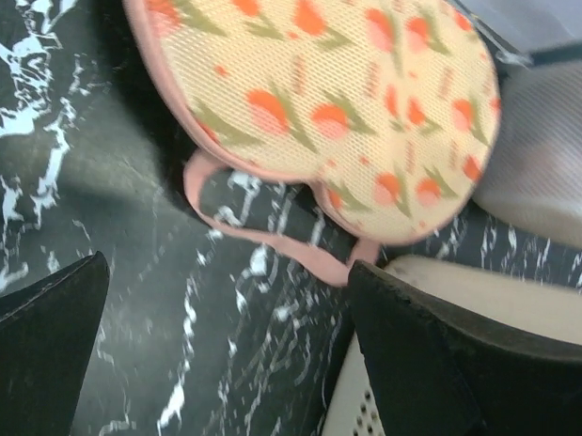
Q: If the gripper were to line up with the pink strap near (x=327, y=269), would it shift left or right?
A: Right
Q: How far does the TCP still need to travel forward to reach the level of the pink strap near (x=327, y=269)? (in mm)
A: Approximately 89 millimetres
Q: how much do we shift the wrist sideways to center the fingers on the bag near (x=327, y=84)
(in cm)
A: Right by 5.8 centimetres
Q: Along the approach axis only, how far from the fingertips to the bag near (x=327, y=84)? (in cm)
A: Approximately 12.9 centimetres
